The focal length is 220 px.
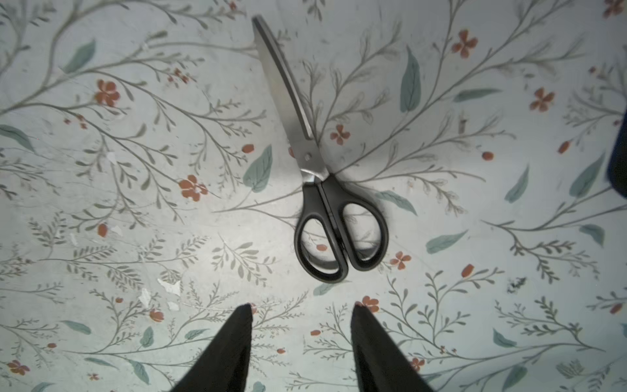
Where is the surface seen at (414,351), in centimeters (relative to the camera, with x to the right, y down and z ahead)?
(10.2, 13.7, 20.2)

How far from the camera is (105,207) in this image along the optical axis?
17.0 centimetres

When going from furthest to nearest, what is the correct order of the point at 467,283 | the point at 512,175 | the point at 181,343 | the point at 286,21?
the point at 181,343 > the point at 467,283 > the point at 512,175 > the point at 286,21

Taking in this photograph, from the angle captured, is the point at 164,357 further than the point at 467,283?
Yes

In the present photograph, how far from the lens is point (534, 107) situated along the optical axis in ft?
0.48

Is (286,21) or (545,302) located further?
(545,302)

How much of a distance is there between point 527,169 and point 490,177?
0.085 feet

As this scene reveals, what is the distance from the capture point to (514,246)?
17.3cm

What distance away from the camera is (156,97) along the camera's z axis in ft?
0.49

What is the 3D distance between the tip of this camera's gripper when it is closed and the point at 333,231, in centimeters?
7.5

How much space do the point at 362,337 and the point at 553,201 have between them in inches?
7.40

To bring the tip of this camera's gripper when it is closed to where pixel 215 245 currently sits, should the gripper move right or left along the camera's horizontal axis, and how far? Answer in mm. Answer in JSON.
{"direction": "left", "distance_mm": 72}

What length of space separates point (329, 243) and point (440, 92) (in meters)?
0.12

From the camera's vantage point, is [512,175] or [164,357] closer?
[512,175]

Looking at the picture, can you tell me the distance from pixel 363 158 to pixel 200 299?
0.17m

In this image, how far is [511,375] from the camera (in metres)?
0.21

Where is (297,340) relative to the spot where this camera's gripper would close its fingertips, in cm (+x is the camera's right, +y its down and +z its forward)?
(-0.6, 7.6, 10.6)

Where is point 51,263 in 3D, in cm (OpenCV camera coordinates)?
(-21.2, 5.6, 18.4)

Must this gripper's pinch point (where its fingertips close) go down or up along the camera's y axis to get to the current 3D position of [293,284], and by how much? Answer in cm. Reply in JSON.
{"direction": "down", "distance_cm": 2.2}

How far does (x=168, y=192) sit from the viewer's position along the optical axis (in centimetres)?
16.6

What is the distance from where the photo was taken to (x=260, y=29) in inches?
5.45

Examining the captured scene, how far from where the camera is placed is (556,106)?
14.7cm

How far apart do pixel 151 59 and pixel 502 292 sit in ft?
1.03

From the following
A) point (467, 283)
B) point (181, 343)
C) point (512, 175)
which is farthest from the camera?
point (181, 343)

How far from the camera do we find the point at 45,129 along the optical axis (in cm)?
15.6

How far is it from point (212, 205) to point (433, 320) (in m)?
0.21

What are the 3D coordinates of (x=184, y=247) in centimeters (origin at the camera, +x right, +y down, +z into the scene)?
(-9.7, 4.2, 17.8)
